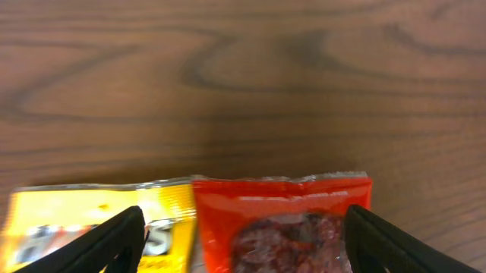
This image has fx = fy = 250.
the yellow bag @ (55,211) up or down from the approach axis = Down.
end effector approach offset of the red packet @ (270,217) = 1.4 inches.
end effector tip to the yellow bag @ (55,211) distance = 4.9 inches.
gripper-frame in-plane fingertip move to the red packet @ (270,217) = Right 0.7 inches and down 1.1 inches.
